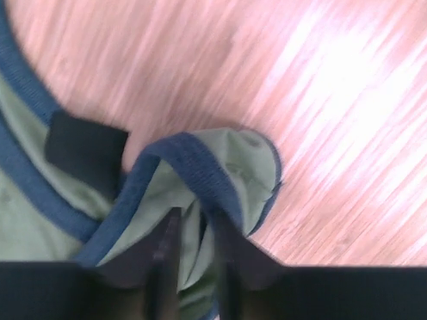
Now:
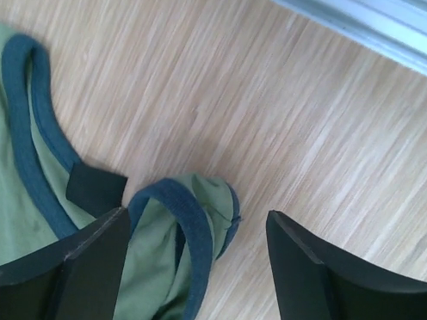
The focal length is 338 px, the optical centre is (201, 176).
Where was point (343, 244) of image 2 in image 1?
[407, 217]
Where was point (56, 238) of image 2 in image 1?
[37, 212]
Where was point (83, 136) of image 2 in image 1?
[62, 71]
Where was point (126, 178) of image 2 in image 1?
[127, 132]
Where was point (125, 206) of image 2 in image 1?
[127, 169]
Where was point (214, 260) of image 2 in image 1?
[246, 236]
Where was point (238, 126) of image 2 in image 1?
[290, 62]
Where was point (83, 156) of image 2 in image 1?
[65, 101]
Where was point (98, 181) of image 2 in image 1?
[90, 138]
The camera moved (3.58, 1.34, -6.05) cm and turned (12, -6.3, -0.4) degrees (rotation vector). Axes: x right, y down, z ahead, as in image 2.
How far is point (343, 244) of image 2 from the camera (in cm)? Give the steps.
Same point in image 1: (407, 217)
Lens distortion: small
With the camera's turn undone = (407, 217) rotated by (-12, 6.3, 0.4) degrees = (474, 300)
Parallax in x = 474 − 343 = 131 px
Pixels from centre = 474 − 201 = 273 px
Depth = (focal length × move right − pixels from centre × move ahead) ÷ parallax = (338 × 3.58 − 273 × (-6.05)) ÷ 131 = (1210.04 − (-1651.65)) ÷ 131 = 2861.69 ÷ 131 = 21.8 cm
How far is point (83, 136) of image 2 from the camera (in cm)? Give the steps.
Same point in image 1: (62, 71)
Lens distortion: small
With the camera's turn undone = (62, 71) rotated by (-12, 6.3, 0.4) degrees = (109, 147)
Parallax in x = 109 − 83 = 26 px
Pixels from centre = 109 − 201 = -92 px
Depth = (focal length × move right − pixels from centre × move ahead) ÷ parallax = (338 × 3.58 − (-92) × (-6.05)) ÷ 26 = (1210.04 − 556.6) ÷ 26 = 653.44 ÷ 26 = 25.1 cm
